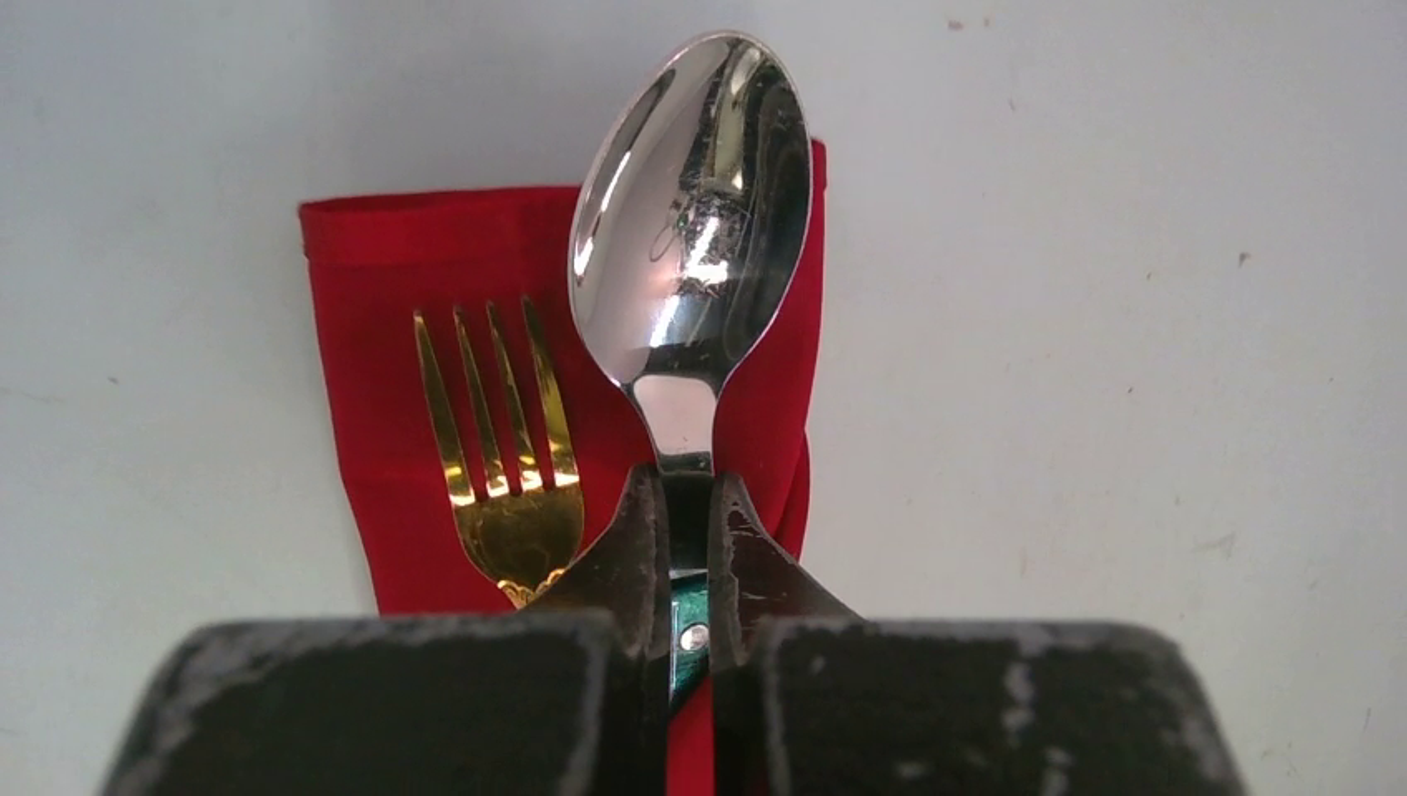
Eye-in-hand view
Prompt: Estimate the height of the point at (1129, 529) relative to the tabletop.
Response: 0mm

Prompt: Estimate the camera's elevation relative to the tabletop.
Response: 158mm

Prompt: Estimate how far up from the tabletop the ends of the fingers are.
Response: 19mm

